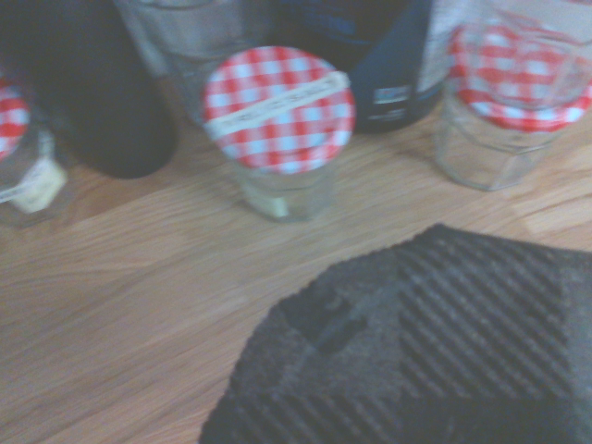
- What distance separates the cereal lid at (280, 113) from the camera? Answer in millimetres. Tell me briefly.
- 297 mm from the camera.
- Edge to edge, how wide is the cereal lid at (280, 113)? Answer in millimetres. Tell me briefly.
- Something like 79 mm.
